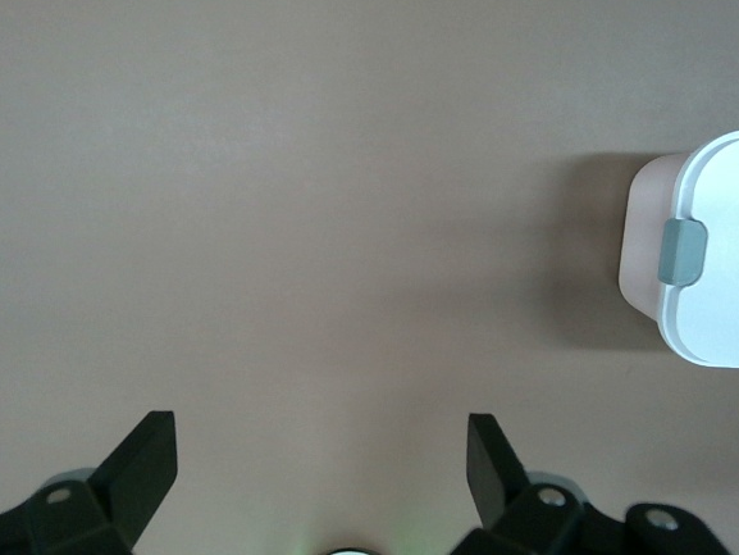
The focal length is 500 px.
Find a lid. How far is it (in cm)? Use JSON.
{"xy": [708, 267], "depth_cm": 48.4}
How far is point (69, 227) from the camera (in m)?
0.639
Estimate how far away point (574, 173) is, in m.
0.623
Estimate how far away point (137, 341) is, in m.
0.665
